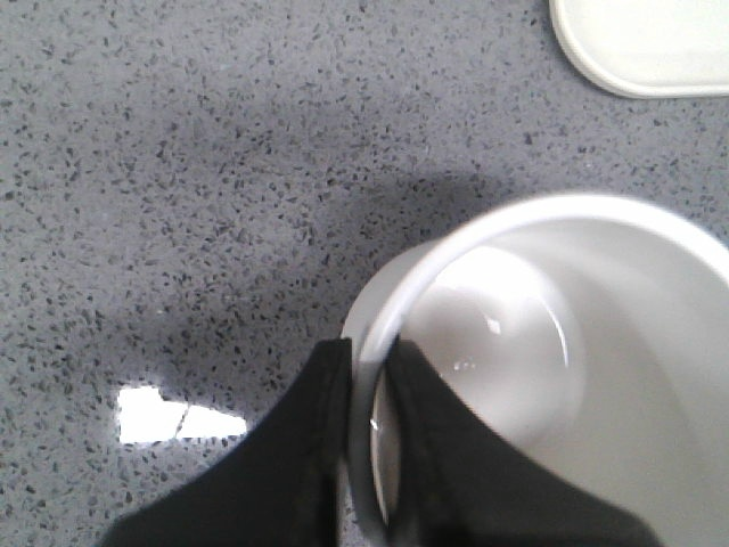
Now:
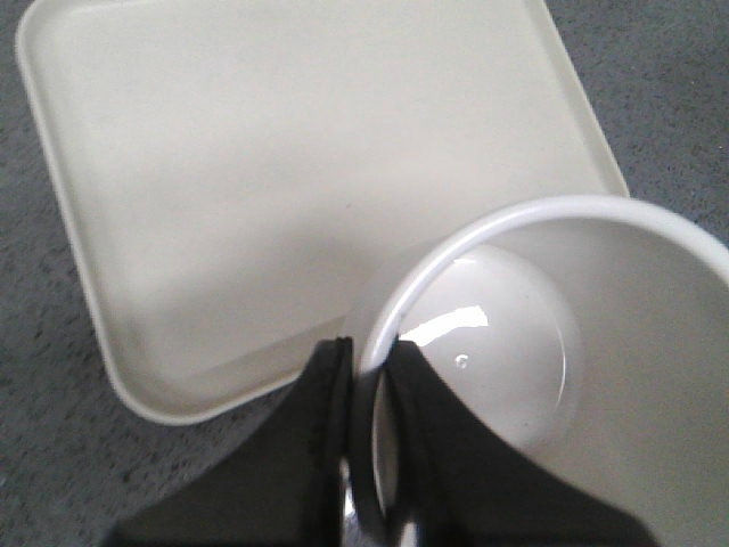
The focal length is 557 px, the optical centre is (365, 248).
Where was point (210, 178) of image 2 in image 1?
out of view
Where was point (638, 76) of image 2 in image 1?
out of view
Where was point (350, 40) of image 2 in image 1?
out of view
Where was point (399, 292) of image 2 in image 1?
moved
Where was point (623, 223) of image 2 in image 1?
moved
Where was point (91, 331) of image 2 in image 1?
out of view
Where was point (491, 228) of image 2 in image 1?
moved
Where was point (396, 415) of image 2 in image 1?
on the gripper
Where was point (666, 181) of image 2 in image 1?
out of view
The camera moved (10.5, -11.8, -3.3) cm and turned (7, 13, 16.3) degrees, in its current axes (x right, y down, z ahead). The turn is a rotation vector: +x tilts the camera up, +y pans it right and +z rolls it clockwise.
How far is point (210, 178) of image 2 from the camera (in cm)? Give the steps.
Same point in image 1: out of view, so can't triangulate
Depth by eye ≈ 28.5 cm
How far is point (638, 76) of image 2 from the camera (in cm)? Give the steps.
Same point in image 1: out of view, so can't triangulate
Depth by eye ≈ 39.3 cm
